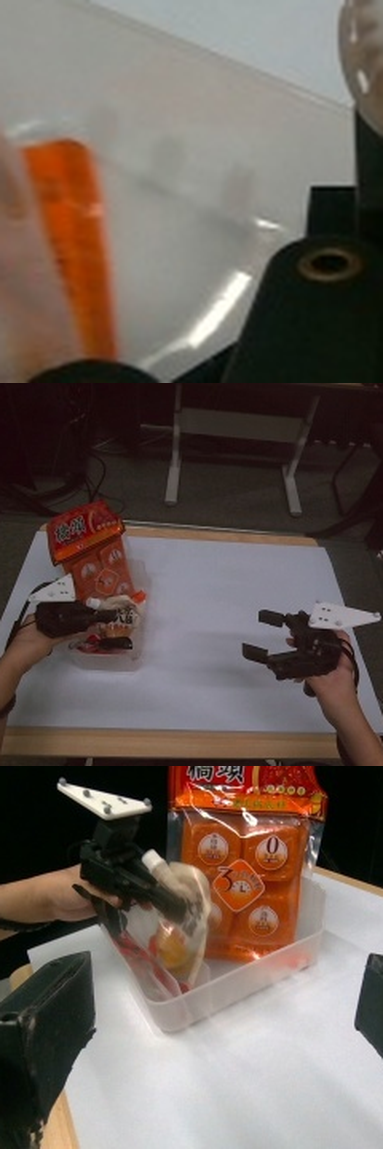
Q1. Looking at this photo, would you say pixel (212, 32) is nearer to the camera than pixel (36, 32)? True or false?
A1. False

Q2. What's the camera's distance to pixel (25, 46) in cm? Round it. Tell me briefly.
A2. Depth: 23 cm.

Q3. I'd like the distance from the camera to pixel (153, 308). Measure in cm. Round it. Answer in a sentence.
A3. The camera is 21 cm from pixel (153, 308).

